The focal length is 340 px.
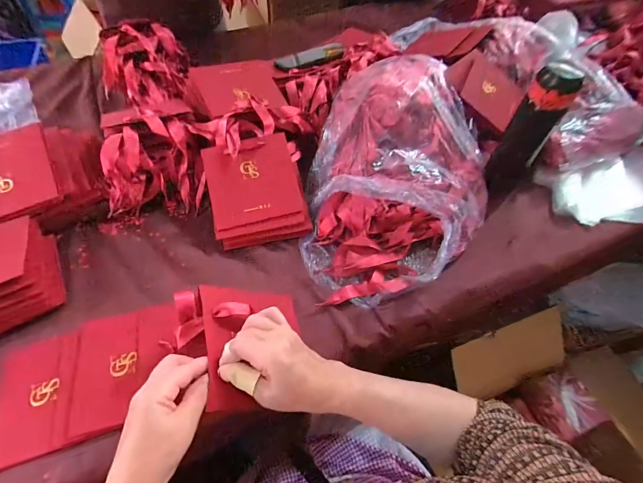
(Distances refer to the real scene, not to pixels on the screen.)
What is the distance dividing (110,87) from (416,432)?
839mm

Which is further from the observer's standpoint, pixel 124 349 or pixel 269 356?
pixel 124 349

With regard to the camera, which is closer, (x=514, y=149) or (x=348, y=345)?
(x=348, y=345)

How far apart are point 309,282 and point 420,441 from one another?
0.243m

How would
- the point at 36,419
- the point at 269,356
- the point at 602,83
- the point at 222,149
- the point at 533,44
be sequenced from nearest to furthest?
1. the point at 269,356
2. the point at 36,419
3. the point at 222,149
4. the point at 602,83
5. the point at 533,44

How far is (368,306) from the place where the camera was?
47.5 centimetres

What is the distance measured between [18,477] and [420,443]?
1.464ft

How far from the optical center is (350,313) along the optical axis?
47.5 cm

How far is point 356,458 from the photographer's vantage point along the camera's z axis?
1.791ft

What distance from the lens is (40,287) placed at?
0.448 meters

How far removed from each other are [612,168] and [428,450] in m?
0.683

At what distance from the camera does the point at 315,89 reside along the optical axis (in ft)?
2.176

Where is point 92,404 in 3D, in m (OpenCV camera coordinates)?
(-0.273, 0.194, 0.400)

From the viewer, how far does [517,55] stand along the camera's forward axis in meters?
0.743

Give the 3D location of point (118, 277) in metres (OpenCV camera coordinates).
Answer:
(-0.308, 0.054, 0.509)

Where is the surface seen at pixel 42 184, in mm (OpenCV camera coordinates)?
(-435, -89, 523)

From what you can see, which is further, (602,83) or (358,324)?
(602,83)

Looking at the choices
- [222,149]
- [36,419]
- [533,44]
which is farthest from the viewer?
[533,44]

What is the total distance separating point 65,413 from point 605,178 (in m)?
0.984

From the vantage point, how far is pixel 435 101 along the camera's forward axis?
1.931ft

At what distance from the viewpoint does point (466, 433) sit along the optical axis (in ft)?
1.135

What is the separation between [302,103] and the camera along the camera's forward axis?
662 millimetres

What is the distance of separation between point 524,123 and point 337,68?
36.7 cm
